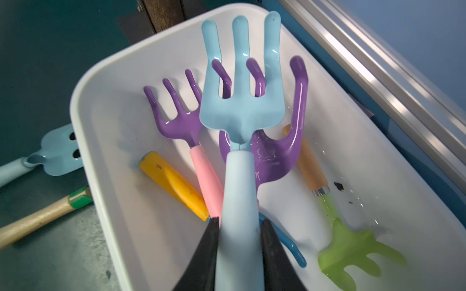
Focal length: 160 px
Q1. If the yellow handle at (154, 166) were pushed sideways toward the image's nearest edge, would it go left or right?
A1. Left.

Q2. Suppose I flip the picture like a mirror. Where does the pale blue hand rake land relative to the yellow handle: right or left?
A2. Left.

